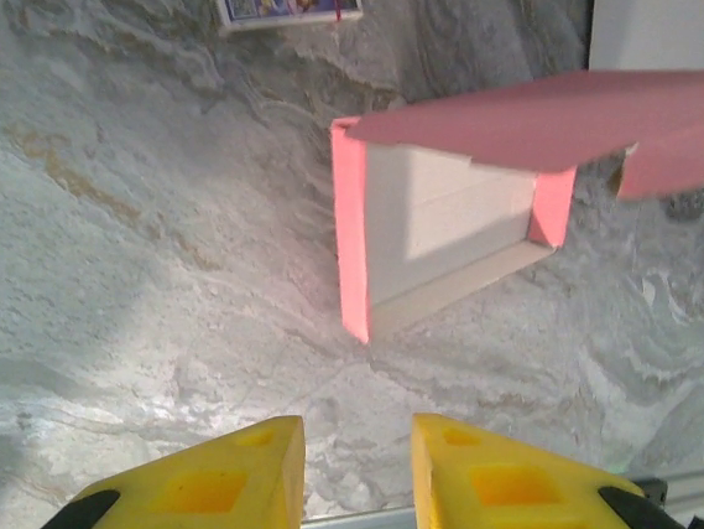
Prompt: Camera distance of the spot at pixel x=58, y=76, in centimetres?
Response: about 23.5 cm

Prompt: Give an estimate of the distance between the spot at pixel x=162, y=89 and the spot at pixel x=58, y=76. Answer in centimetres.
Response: about 4.9 cm

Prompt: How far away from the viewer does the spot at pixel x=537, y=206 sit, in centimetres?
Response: about 40.5 cm

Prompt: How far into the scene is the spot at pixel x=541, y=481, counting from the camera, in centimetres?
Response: about 6.8 cm

